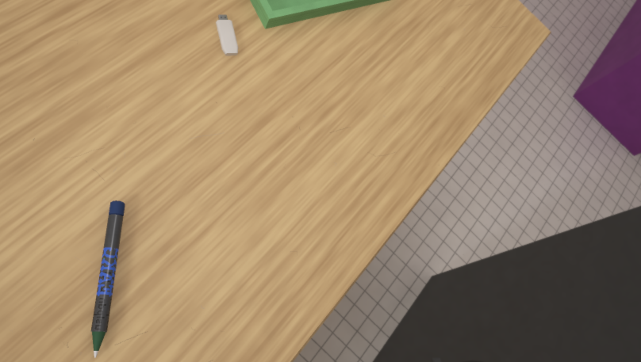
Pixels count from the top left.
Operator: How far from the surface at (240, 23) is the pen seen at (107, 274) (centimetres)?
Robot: roughly 25.6 centimetres
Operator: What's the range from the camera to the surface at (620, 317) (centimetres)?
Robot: roughly 58.6 centimetres
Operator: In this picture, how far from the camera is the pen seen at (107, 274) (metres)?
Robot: roughly 0.356 metres
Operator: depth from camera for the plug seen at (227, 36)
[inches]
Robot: roughly 18.2 inches
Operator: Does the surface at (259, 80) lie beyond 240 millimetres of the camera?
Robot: yes
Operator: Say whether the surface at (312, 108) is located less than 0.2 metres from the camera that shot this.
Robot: no
